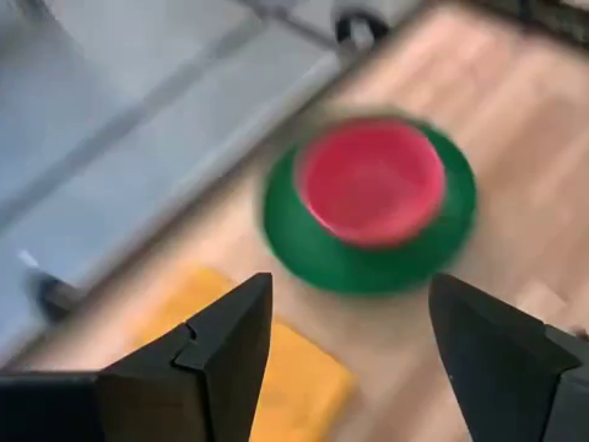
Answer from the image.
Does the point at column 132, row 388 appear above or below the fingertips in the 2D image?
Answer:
below
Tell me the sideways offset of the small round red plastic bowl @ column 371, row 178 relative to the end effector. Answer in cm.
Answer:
right 4.5 cm
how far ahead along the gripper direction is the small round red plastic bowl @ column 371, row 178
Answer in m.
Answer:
0.364 m
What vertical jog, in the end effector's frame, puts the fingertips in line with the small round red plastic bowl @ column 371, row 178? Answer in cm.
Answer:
down 5.4 cm
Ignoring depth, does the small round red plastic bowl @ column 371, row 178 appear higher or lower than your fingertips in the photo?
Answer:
higher
